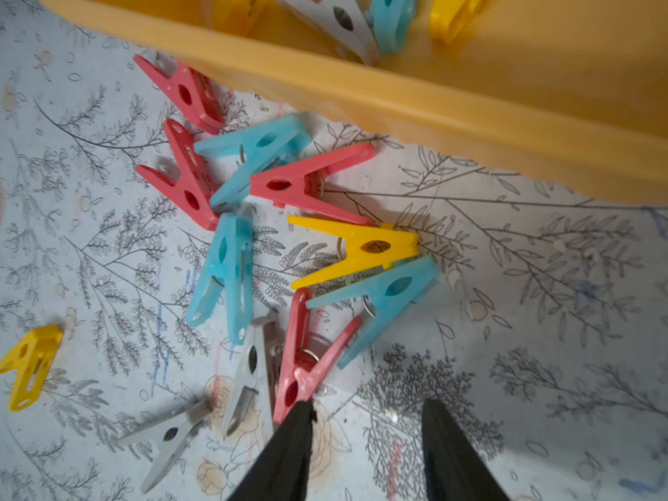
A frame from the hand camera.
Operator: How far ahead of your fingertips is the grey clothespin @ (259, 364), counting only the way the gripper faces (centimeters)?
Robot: 3.0 cm
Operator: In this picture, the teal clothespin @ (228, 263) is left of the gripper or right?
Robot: left
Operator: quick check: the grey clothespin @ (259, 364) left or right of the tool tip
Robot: left
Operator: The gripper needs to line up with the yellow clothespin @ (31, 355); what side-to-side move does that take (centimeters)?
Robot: 20.2 cm to the left
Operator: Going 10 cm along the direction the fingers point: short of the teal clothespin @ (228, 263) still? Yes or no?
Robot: no
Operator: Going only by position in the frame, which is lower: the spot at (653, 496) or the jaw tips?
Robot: the spot at (653, 496)
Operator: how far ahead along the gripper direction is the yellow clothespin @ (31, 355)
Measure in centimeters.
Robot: 6.2 cm
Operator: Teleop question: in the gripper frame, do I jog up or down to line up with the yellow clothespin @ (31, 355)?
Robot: down
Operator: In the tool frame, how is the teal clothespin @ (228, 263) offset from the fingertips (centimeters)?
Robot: 6.4 cm to the left / 2.6 cm up / 5.1 cm forward
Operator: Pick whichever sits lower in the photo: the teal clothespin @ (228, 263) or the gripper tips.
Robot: the gripper tips
